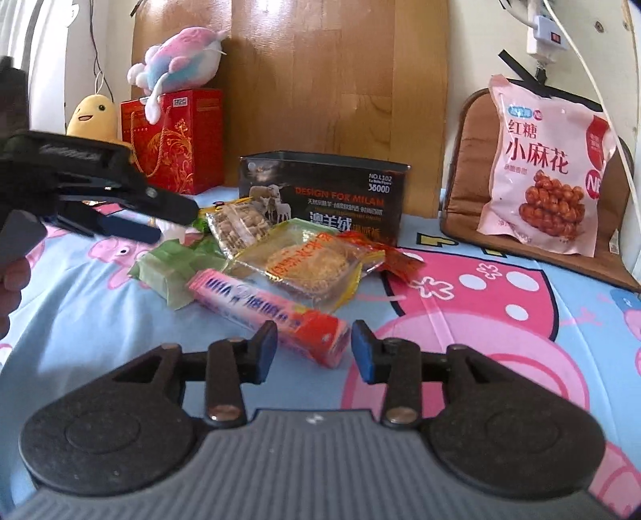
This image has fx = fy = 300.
Operator: please estimate depth for the big pink snack bag located at [549, 168]
(A) 20.6 cm
(B) 29.1 cm
(C) 41.1 cm
(D) 58.2 cm
Robot: B
Operator: Identify whichever of the open black tin box located at [321, 192] and the peanut packet located at [240, 224] lies farther from the camera.
(A) the open black tin box
(B) the peanut packet
Robot: A
Operator: I need to know which is nearer the camera, the brown cushion located at [473, 168] or the long pink tube packet located at [257, 306].
(A) the brown cushion
(B) the long pink tube packet
Robot: B
Operator: The cartoon-print bedsheet located at [501, 320] and the red gift bag located at [180, 136]: which is further from the camera?
(A) the red gift bag
(B) the cartoon-print bedsheet
Robot: A
Operator: I need to know which of the spot at pixel [271, 109] and the cake packet located at [309, 264] is farther from the camera.
(A) the cake packet located at [309, 264]
(B) the spot at pixel [271, 109]
Robot: B
Operator: For this image, is the spot at pixel [292, 67] less than 80 cm away from the camera?
(A) Yes
(B) No
Robot: A
